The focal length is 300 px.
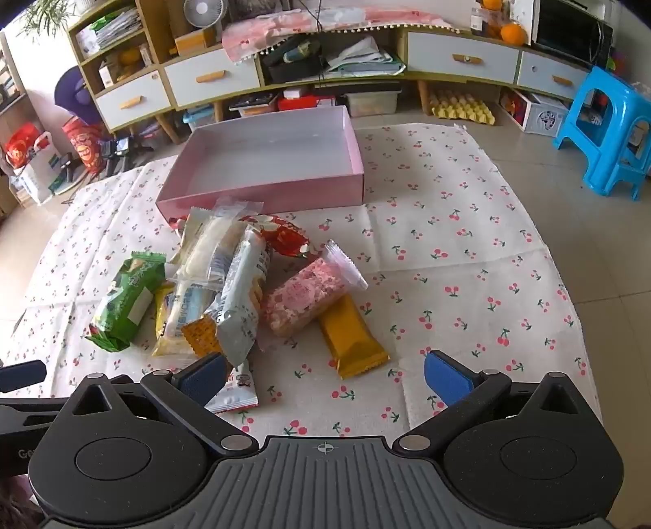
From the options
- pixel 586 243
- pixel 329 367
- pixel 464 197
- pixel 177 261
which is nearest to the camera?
pixel 329 367

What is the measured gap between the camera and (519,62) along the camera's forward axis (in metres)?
0.761

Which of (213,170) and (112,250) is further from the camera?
(213,170)

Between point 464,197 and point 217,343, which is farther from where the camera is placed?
point 464,197

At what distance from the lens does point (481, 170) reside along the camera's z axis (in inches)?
13.72

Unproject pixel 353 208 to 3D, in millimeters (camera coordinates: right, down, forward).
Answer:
(30, -82, 338)

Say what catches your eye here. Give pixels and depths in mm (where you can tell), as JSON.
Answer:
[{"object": "pink box", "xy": [259, 191], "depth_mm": 315}, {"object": "gold packet", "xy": [350, 338], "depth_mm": 241}, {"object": "blue stool", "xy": [610, 133]}, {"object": "tiled floor", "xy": [532, 152], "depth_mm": 906}]

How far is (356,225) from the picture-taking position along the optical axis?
32.1 centimetres

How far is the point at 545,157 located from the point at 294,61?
100.9 centimetres

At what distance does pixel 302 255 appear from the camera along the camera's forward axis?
0.865ft

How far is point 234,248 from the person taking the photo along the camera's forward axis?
262mm

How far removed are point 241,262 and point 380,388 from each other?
0.147 meters

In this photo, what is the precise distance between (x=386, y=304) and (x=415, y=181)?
0.597 ft

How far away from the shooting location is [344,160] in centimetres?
39.3

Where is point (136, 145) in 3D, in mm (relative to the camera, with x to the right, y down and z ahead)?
(-864, -616, 1084)

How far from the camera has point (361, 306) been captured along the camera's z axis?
0.265 metres

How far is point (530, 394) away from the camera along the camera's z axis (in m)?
0.073

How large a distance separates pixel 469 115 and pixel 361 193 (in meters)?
1.052
